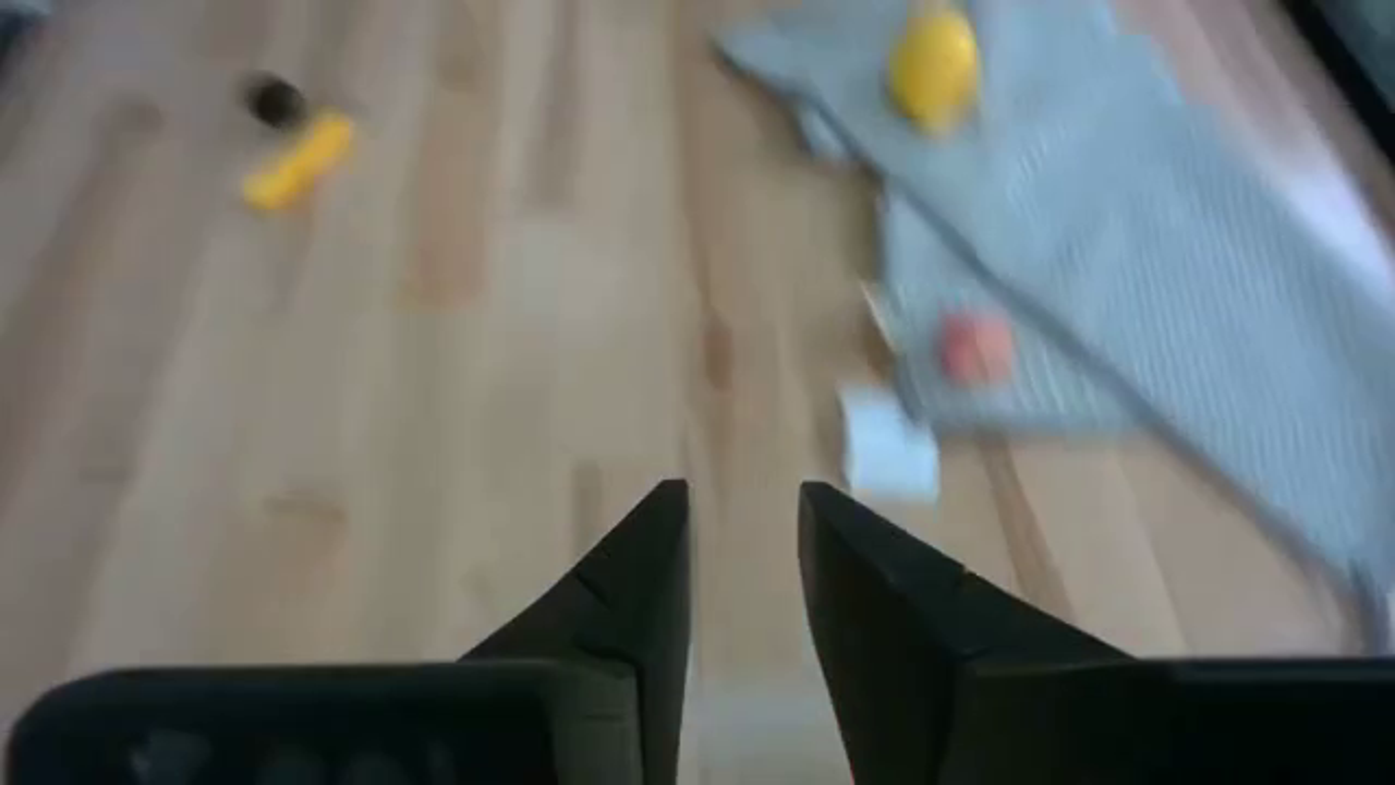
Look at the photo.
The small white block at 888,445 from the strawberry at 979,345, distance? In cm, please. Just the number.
5.6
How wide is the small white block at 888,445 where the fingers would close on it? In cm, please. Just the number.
3.9
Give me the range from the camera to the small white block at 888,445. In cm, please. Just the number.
28.7
